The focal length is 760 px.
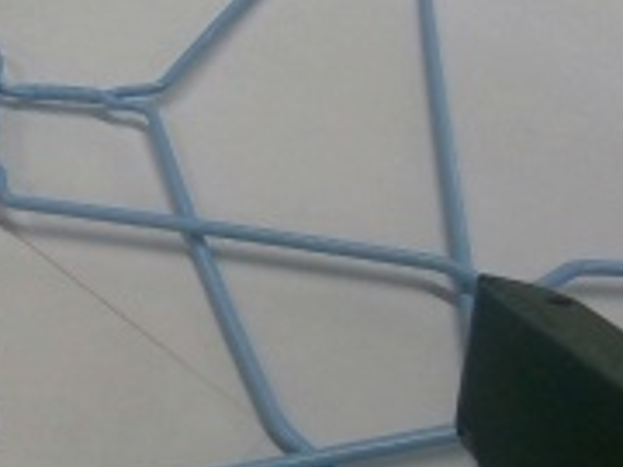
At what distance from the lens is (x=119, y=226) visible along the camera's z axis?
226mm

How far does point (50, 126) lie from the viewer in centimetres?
25.5

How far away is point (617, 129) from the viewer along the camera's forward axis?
0.895ft

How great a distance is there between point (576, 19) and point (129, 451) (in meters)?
0.240

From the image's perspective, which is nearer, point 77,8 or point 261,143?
point 261,143

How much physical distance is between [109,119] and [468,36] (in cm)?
14.0

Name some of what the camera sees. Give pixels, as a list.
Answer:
- crossed wires (205, 230)

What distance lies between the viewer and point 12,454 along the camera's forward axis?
17.1cm

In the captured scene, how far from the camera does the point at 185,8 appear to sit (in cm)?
31.0

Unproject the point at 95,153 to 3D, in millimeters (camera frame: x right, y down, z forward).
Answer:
(-73, -27, 247)

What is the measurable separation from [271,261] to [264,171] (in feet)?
0.126

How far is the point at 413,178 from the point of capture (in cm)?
25.0

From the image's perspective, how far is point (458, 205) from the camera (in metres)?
0.240

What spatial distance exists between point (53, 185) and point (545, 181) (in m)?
0.154

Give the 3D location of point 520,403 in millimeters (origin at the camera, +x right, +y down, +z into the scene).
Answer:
(24, 20, 93)

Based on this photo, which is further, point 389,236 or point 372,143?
point 372,143

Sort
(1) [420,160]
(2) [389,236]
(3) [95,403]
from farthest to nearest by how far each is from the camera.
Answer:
(1) [420,160], (2) [389,236], (3) [95,403]

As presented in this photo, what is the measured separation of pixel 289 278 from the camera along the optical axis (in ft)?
0.713
